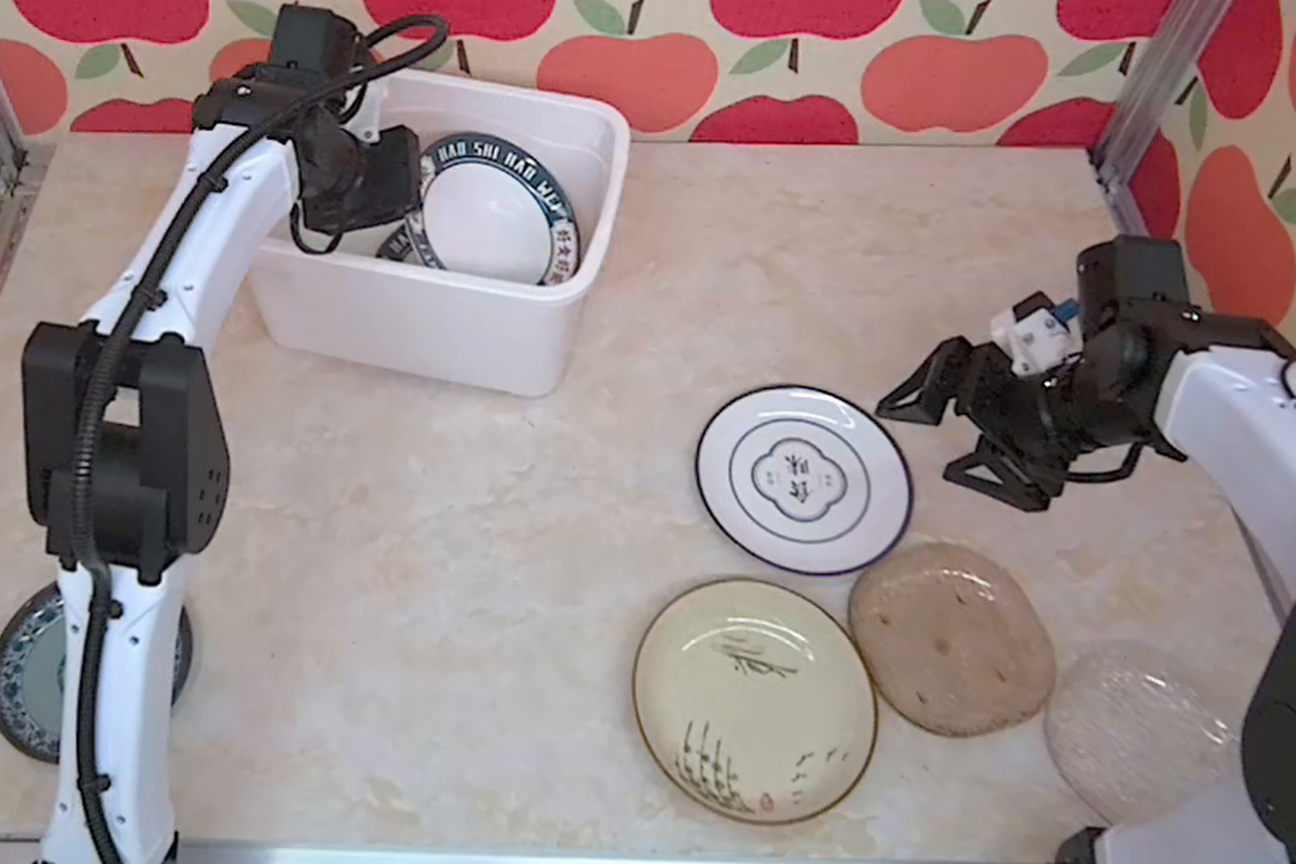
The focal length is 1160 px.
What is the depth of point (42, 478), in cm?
60.8
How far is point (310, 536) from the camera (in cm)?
95.9
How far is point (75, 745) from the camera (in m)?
0.635
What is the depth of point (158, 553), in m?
0.611
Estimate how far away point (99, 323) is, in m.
0.607
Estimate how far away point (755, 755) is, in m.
0.841
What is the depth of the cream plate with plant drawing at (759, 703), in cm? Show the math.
Edge pixels: (759, 577), (759, 829)
Real size ≈ 17.7 cm
Size in the image = 829 - 577 = 252 px
Depth = focal length × real size / size in the image = 1160 × 17.7 / 252 = 81.5 cm
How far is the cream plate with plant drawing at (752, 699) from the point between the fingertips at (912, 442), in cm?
22.8
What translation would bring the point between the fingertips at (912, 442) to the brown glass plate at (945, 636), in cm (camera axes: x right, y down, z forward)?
3.2, 15.4, 1.8
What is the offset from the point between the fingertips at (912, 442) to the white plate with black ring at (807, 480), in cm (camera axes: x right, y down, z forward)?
-5.5, 4.7, 9.5
